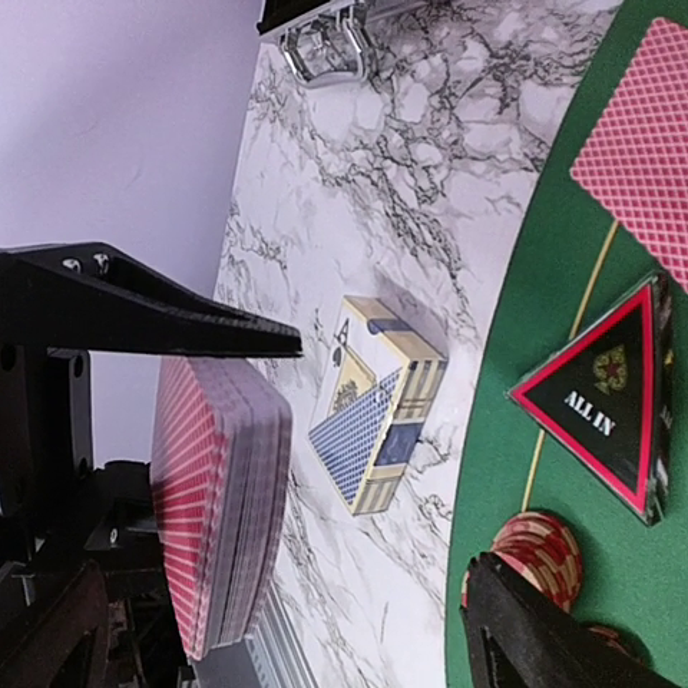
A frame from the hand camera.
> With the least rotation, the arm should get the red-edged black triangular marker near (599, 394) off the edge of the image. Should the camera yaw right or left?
left
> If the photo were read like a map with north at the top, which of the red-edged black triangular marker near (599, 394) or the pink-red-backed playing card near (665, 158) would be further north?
the pink-red-backed playing card
